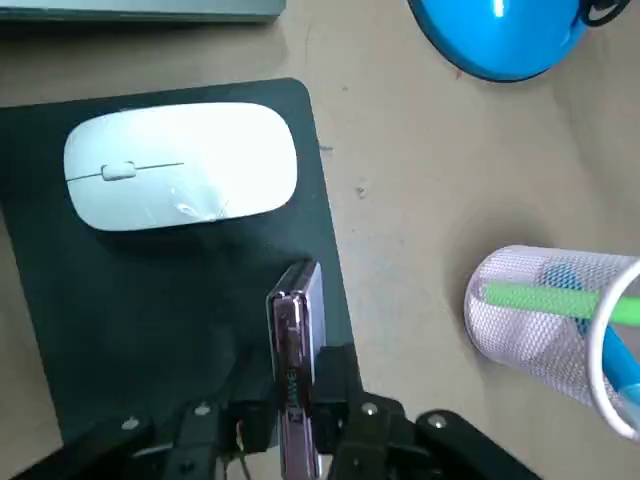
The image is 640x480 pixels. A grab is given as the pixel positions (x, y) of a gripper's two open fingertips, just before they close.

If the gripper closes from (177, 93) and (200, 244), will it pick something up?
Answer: Yes

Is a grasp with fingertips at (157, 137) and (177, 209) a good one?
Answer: No

